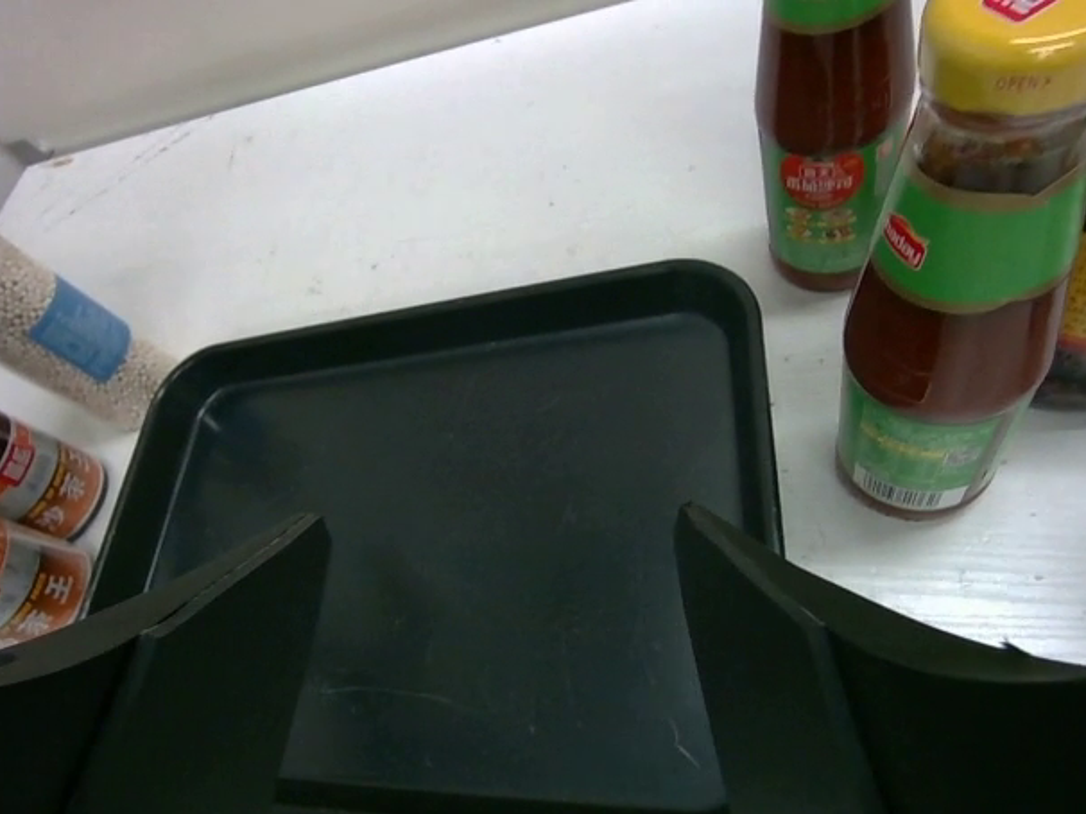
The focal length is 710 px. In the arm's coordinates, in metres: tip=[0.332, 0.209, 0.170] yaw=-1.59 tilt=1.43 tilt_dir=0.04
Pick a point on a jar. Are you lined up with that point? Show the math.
Jar: pixel (959, 296)
Where the gripper would land if lowered vertically: (655, 675)
Gap right in the picture ≈ 0.103 m
Gap up in the picture ≈ 0.045 m
Picture right, in the arm's axes = (cos(yaw), sin(yaw)) = (cos(-1.59), sin(-1.59)) = (-0.019, -1.000)
Picture up, in the arm's axes = (-sin(yaw), cos(yaw)) = (1.000, -0.019)
Move = gap right × picture right + gap up × picture up = 0.103 × (-0.019, -1.000) + 0.045 × (1.000, -0.019) = (0.043, -0.104) m
Goal = tip + move = (0.332, 0.209) + (0.043, -0.104) = (0.375, 0.105) m
Distance to move = √(0.043² + (-0.104)²) = 0.113 m
Lined up (within 0.02 m)? 0.113 ≥ 0.02, so no
